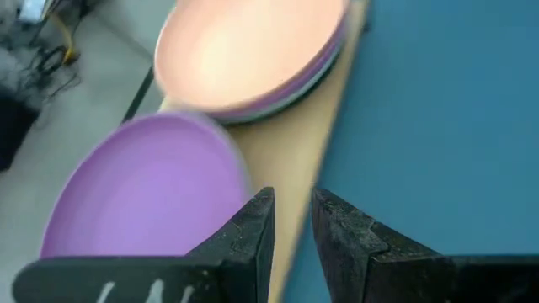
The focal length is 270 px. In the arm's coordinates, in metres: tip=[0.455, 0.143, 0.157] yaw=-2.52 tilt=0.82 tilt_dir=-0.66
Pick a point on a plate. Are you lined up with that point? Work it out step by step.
Plate: pixel (156, 189)
Where the gripper would land if lowered vertically: (334, 244)
Gap right in the picture: about -0.139 m
Gap up in the picture: about 0.042 m
Picture right, in the arm's axes = (cos(yaw), sin(yaw)) = (cos(-2.52), sin(-2.52)) = (-0.813, -0.582)
Picture up, in the arm's axes = (-sin(yaw), cos(yaw)) = (0.582, -0.813)
Move = gap right * picture right + gap up * picture up = -0.139 * (-0.813, -0.582) + 0.042 * (0.582, -0.813) = (0.137, 0.047) m
Target = tip + move = (0.455, 0.143) + (0.137, 0.047) = (0.592, 0.190) m
Length of the move = sqrt(0.137^2 + 0.047^2) = 0.145 m
Lined up (within 0.02 m)? 0.145 >= 0.02, so no
